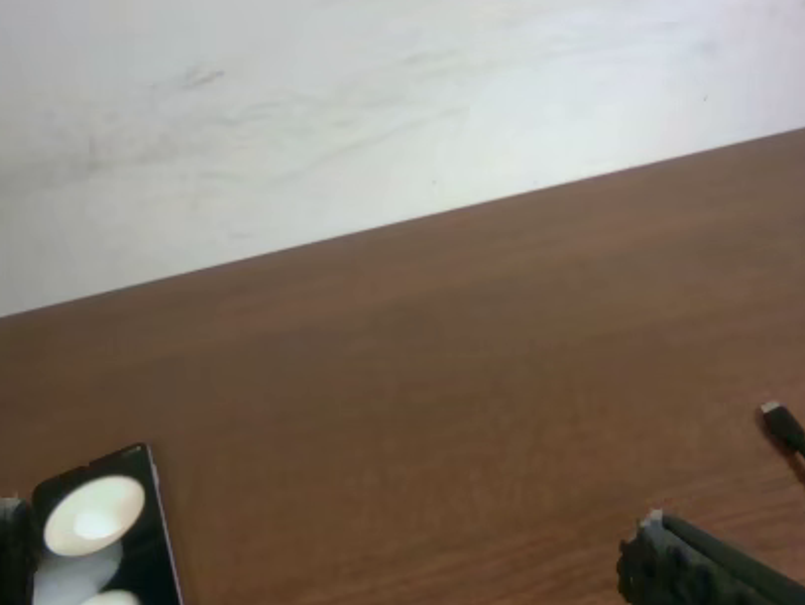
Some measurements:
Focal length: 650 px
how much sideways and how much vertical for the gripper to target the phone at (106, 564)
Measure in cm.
left 12.0 cm; down 18.4 cm

